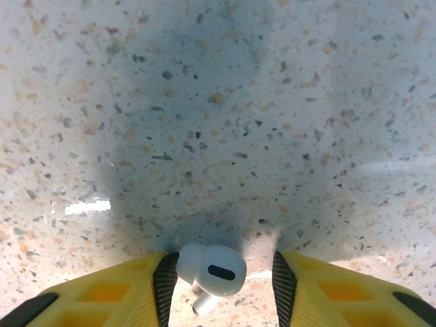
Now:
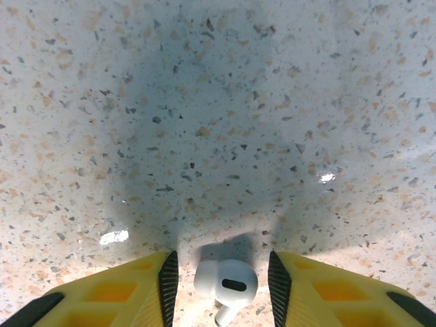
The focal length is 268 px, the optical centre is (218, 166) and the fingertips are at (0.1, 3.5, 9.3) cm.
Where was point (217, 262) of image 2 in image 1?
[205, 246]
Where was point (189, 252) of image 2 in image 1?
[176, 231]
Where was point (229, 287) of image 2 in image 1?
[216, 274]
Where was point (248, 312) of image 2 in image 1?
[227, 302]
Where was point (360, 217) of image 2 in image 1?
[361, 218]
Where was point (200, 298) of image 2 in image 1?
[178, 281]
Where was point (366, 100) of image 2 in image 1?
[396, 94]
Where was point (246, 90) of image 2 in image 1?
[275, 59]
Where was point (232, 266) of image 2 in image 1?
[221, 252]
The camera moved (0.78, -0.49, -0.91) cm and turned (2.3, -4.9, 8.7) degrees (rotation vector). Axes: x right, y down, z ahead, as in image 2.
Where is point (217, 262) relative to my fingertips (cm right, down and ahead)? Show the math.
Match in image 1: (205, 246)
Lens distortion: small
With the camera's turn undone = (205, 246) rotated by (-2.3, 4.9, -8.7) degrees = (241, 257)
Parallax in x = 241 - 217 = 24 px
Pixels from centre = 241 - 218 = 23 px
Depth = (focal length * move right - pixels from centre * move ahead) / parallax = (268 * 0.78 - 23 * (-0.91)) / 24 = (209.04 - (-20.93)) / 24 = 229.97 / 24 = 9.6 cm
Right of the camera = (x - centre x) * depth / focal length = (217 - 218) * 9.6 / 268 = 0.0 cm
Down from the camera = (y - centre y) * depth / focal length = (262 - 166) * 9.6 / 268 = 3.4 cm
From the fingertips = (right, down, depth) - fingertips = (0.0, 3.4, 9.6) - (0.1, 3.5, 9.3) = (-0.1, -0.1, 0.3) cm
Between the fingers? yes
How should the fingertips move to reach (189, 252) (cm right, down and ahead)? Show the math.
Match in image 1: (176, 231)
Lens distortion: small
With the camera's turn undone = (176, 231) rotated by (-2.3, 4.9, -8.7) degrees = (210, 246)
Parallax in x = 210 - 189 = 21 px
Pixels from centre = 210 - 218 = -8 px
Depth = (focal length * move right - pixels from centre * move ahead) / parallax = (268 * 0.78 - (-8) * (-0.91)) / 21 = (209.04 - 7.28) / 21 = 201.76 / 21 = 9.6 cm
Right of the camera = (x - centre x) * depth / focal length = (189 - 218) * 9.6 / 268 = -1.0 cm
Down from the camera = (y - centre y) * depth / focal length = (252 - 166) * 9.6 / 268 = 3.1 cm
From the fingertips = (right, down, depth) - fingertips = (-1.0, 3.1, 9.6) - (0.1, 3.5, 9.3) = (-1.1, -0.4, 0.3) cm
Between the fingers? yes
